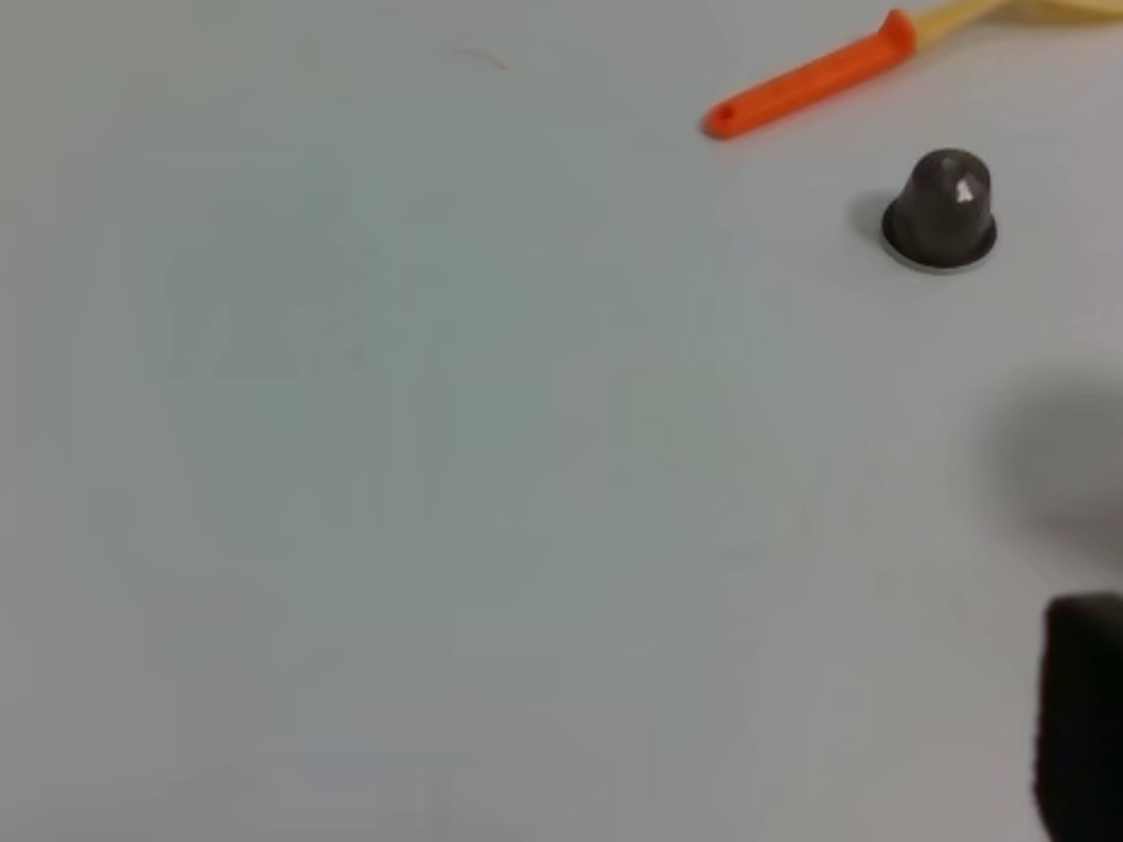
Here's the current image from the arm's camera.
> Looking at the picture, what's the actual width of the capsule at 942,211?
3 cm
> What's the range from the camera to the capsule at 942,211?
47 cm
